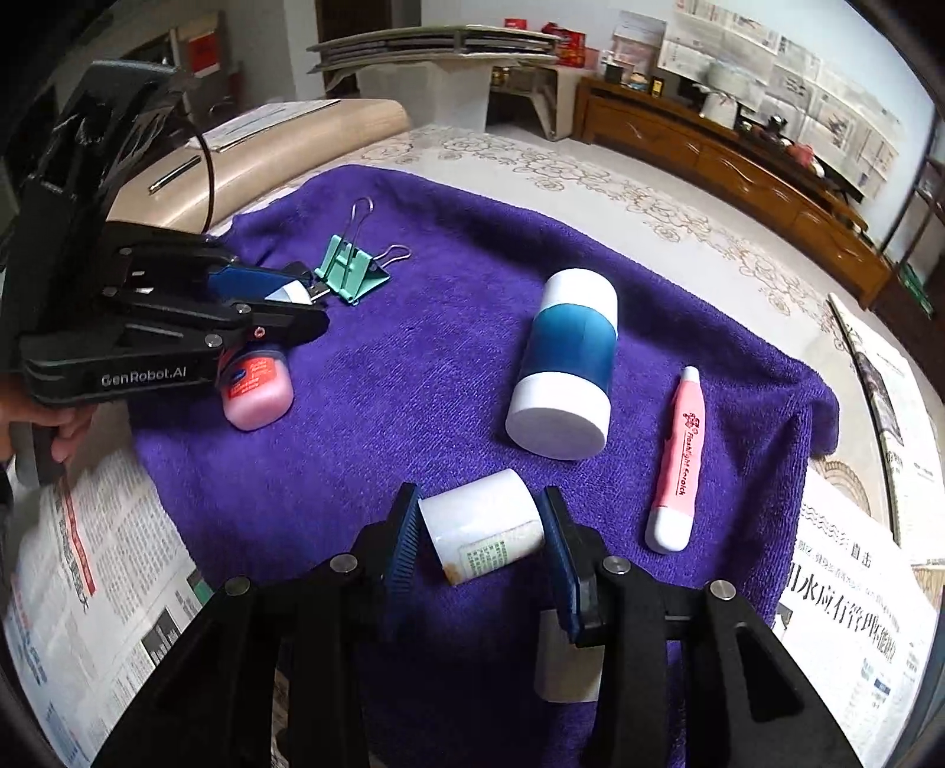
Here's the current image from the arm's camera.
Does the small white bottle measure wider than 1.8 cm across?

Yes

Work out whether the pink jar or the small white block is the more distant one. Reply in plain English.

Looking at the pink jar and the small white block, the one further back is the pink jar.

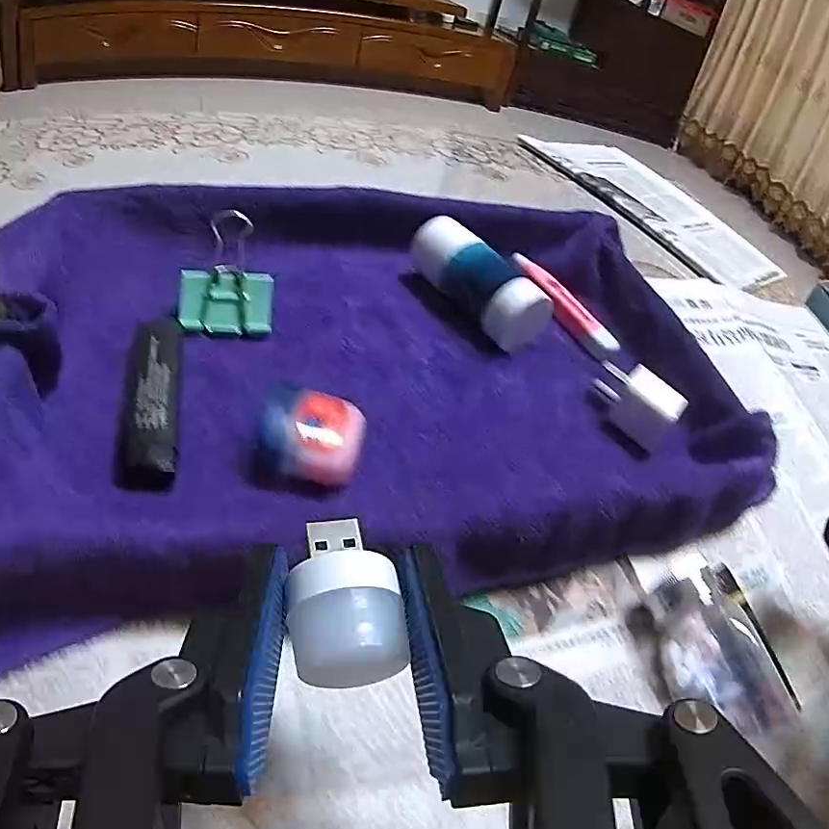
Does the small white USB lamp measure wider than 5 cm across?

No

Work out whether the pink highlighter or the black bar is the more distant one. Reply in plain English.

Looking at the pink highlighter and the black bar, the one further back is the pink highlighter.

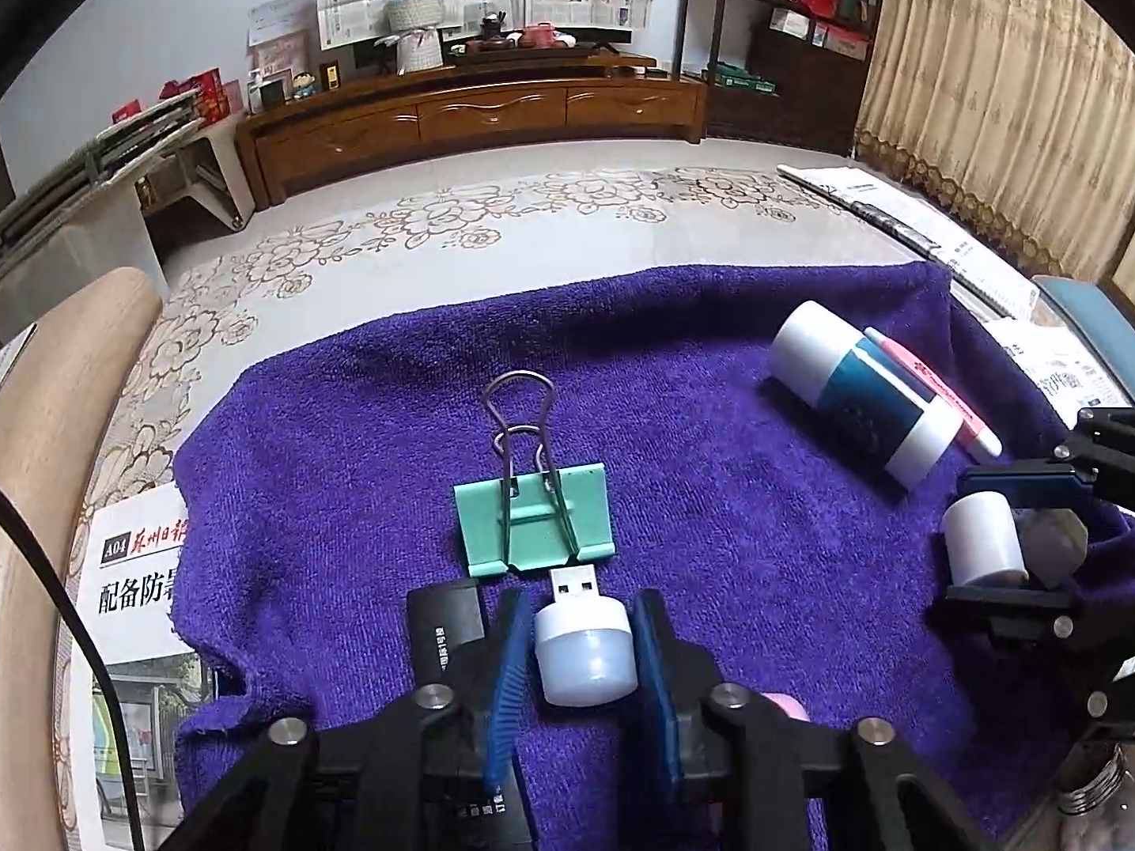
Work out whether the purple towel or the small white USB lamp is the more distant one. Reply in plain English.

Looking at the purple towel and the small white USB lamp, the one further back is the purple towel.

